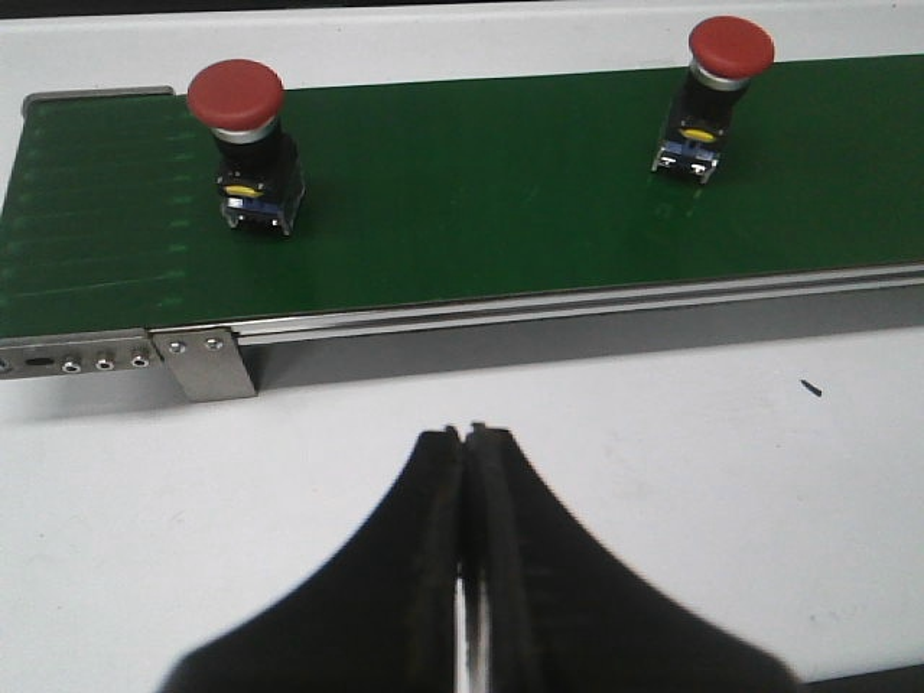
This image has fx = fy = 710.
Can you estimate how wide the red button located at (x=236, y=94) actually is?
3.7 centimeters

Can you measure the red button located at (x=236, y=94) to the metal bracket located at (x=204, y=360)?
12.2 centimeters

